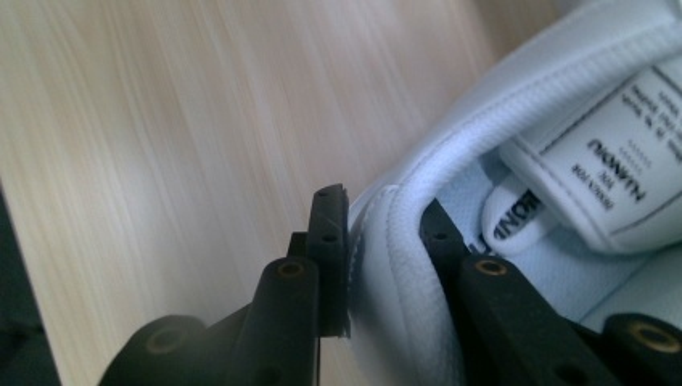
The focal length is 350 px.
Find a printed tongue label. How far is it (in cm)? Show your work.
Location: (610, 151)
Opposite edges: (601, 99), (658, 209)
Span in pixels = sqrt((658 - 601)**2 + (209 - 99)**2) = 124 px
Physical span ~ 4.0 cm
Distance = focal length * physical span / span in pixels = 350 * 4.0 / 124 = 11.3 cm
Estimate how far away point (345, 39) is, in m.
0.19
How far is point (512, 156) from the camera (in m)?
0.13
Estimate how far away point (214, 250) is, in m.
0.19
